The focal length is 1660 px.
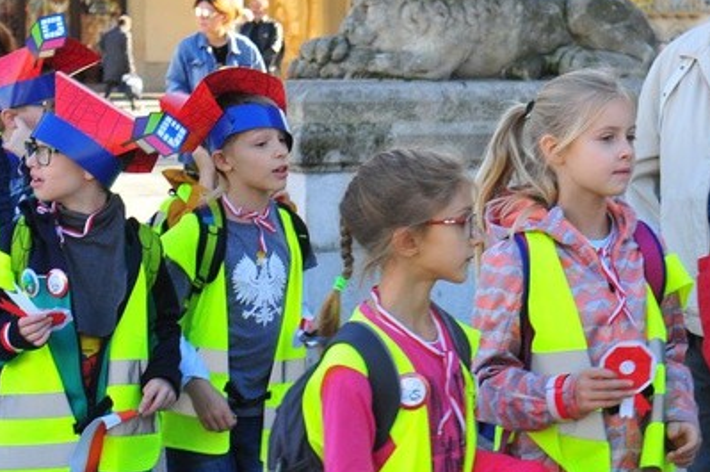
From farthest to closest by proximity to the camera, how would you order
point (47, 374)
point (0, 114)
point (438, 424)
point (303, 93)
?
point (303, 93), point (0, 114), point (47, 374), point (438, 424)

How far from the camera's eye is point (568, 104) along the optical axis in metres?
3.69

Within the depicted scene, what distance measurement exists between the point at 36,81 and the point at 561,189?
1.77m

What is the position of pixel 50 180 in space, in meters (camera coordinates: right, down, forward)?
(-0.76, -0.14, 4.23)

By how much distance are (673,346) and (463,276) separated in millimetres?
670

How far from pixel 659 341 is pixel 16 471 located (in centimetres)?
165

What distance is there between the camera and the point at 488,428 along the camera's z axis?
16.4 ft

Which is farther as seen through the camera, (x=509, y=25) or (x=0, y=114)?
(x=509, y=25)

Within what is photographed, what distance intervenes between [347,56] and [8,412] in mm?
3640

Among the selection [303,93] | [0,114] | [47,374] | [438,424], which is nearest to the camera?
[438,424]

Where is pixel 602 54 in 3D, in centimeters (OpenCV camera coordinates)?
(116, -85, 779)

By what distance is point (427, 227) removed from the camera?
3357mm

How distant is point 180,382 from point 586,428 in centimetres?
124

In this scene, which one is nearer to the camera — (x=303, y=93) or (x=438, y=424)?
(x=438, y=424)

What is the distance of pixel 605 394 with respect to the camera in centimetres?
333

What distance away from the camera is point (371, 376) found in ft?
10.3

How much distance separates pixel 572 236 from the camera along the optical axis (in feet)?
11.8

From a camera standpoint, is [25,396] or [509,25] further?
[509,25]

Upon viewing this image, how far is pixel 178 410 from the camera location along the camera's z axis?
442 centimetres

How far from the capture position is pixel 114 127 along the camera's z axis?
427 centimetres

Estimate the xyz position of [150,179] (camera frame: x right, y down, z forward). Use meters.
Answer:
(-2.30, -0.64, 18.88)

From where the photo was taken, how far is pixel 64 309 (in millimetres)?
4214

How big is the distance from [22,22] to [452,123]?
2878 centimetres
